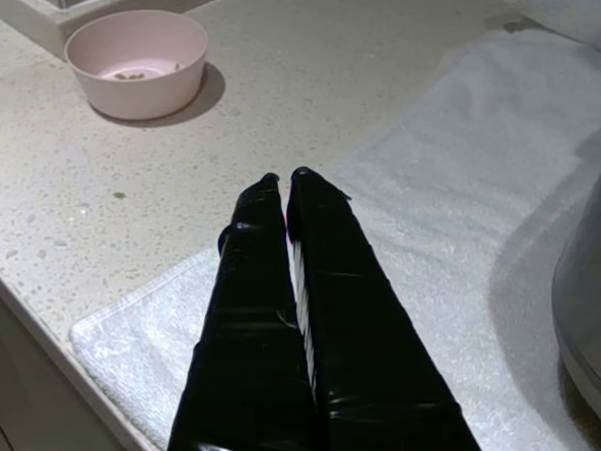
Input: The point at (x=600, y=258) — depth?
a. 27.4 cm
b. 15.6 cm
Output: a. 27.4 cm
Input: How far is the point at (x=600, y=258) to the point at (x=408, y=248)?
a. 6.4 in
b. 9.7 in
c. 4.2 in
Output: a. 6.4 in
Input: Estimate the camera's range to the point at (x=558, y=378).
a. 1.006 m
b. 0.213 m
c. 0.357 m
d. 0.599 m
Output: c. 0.357 m
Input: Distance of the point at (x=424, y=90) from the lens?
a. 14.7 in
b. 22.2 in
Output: b. 22.2 in
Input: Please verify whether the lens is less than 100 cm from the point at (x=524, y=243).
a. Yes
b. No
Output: a. Yes
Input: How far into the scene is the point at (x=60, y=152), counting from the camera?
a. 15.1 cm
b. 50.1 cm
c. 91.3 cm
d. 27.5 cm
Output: b. 50.1 cm
